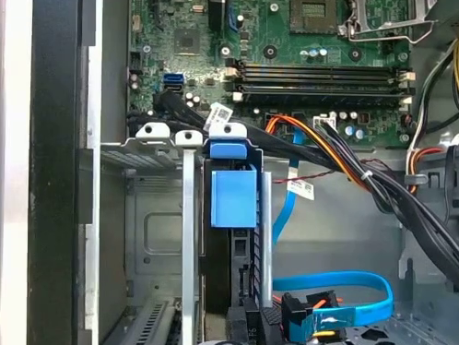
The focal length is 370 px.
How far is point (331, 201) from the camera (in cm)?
33.3
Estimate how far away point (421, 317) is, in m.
0.307
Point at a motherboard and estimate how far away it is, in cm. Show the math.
Position in the image: (243, 33)
Opposite edges: (130, 53), (408, 53)
Apparent size = 408 - 130 = 278 px
Physical size ≈ 24.0 cm
Distance from the camera = focal length × physical size / apparent size = 370 × 24.0 / 278 = 31.9 cm
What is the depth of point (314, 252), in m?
0.330
